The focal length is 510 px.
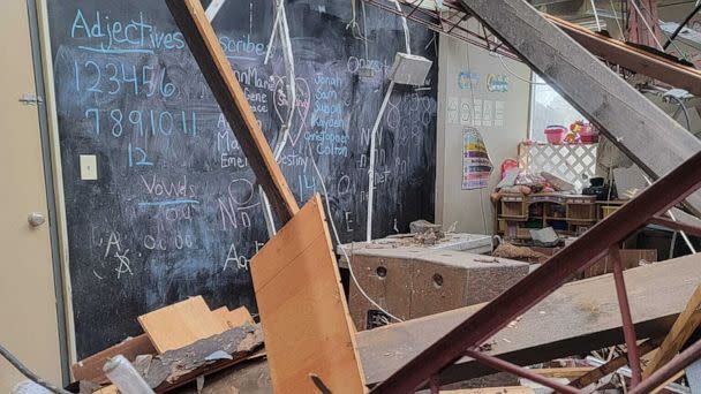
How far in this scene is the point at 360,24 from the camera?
157 inches

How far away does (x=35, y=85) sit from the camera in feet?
7.66

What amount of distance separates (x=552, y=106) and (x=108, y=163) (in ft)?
16.3

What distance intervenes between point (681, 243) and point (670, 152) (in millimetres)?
3828

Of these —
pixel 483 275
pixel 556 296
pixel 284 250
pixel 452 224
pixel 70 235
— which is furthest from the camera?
pixel 452 224

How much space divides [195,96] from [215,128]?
0.22 meters

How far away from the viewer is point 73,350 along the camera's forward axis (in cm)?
254

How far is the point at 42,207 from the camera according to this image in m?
2.39

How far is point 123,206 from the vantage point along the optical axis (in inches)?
108

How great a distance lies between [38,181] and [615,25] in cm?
527

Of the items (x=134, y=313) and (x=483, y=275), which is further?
(x=134, y=313)

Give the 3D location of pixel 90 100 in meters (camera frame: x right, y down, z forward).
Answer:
(-1.30, -0.48, 2.56)

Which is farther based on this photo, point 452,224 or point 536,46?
point 452,224

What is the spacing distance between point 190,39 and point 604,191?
181 inches

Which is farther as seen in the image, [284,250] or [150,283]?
[150,283]

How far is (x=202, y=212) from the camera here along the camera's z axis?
308cm

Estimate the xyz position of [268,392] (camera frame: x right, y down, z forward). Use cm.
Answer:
(-26, 63, 165)

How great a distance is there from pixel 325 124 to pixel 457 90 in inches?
63.5

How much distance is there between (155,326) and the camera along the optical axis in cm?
206

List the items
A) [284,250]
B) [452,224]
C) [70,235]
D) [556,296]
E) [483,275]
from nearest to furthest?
[284,250]
[556,296]
[483,275]
[70,235]
[452,224]

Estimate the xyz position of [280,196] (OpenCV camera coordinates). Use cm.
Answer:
(-19, 0, 143)

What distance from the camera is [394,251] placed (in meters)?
2.65

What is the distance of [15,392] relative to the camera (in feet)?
4.09
